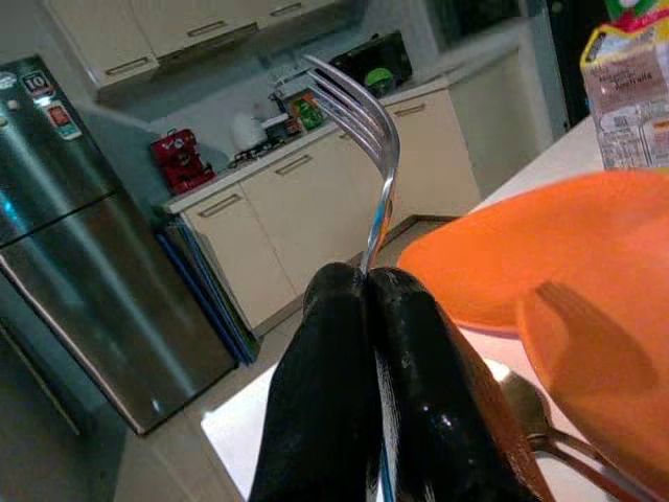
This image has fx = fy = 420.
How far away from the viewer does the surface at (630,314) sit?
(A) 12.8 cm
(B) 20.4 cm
B
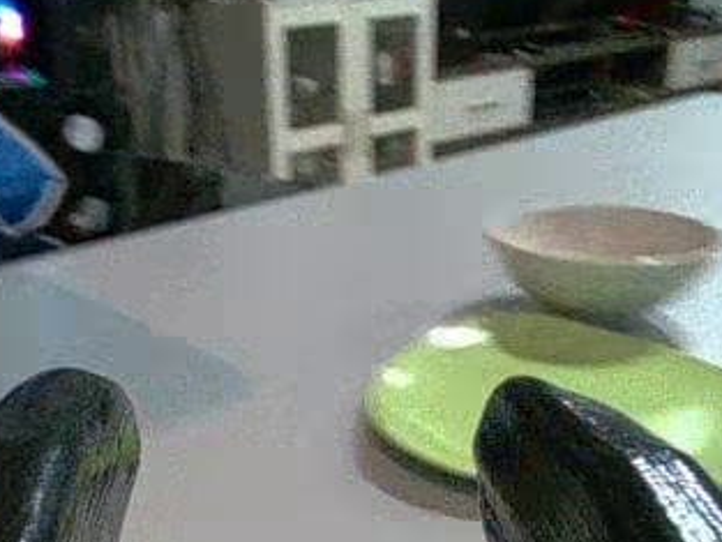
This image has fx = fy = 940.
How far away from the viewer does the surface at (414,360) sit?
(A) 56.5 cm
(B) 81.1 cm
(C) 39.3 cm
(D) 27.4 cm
A
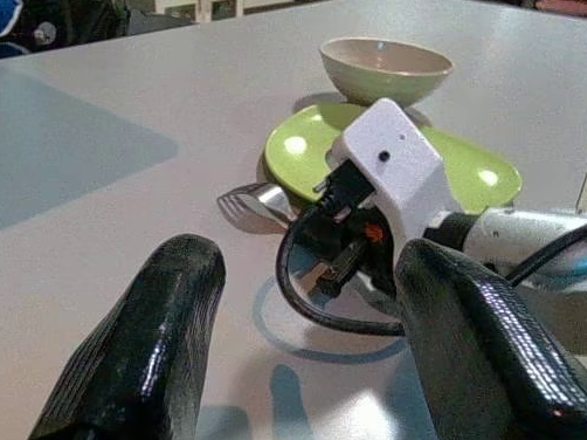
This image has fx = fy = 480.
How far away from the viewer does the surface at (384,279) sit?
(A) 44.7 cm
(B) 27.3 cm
B
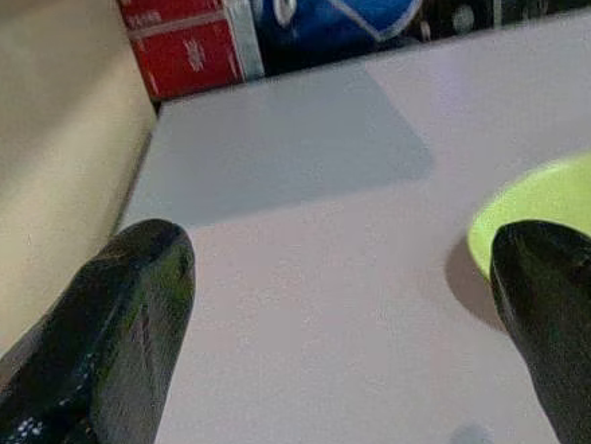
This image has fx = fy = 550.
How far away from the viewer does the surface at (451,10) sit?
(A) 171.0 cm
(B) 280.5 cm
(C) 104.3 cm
C
